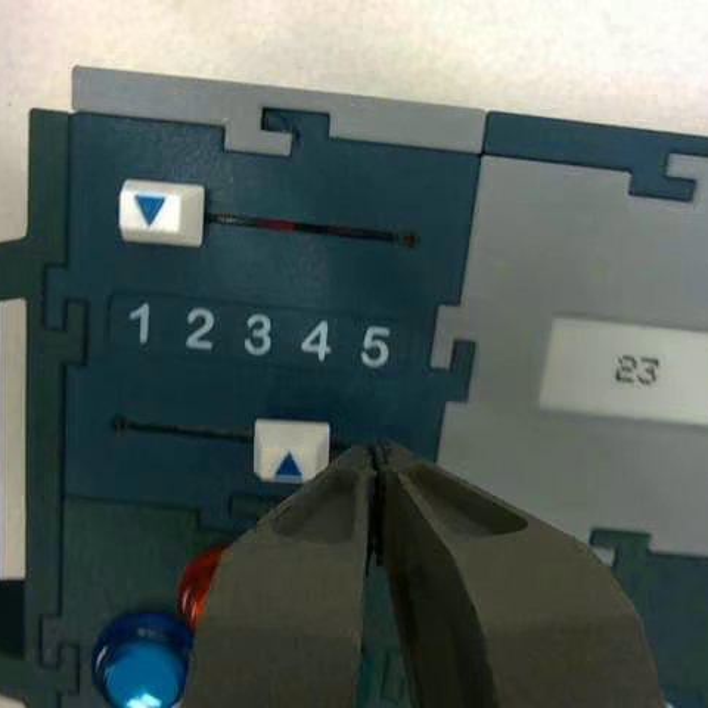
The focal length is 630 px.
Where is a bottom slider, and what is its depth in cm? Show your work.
Location: (292, 452)
Edges: (289, 483), (293, 421)
Apparent size = sqrt((293 - 289)**2 + (483 - 421)**2) = 62 px
True size ~ 1.6 cm
Depth = focal length * true size / apparent size = 630 * 1.6 / 62 = 16.3 cm
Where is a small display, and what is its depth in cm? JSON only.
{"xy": [637, 370], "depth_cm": 16.4}
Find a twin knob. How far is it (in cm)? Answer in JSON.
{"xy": [161, 214], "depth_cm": 14.0}
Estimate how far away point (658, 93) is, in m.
0.231
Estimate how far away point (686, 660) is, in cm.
18.0
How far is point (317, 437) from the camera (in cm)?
16.0
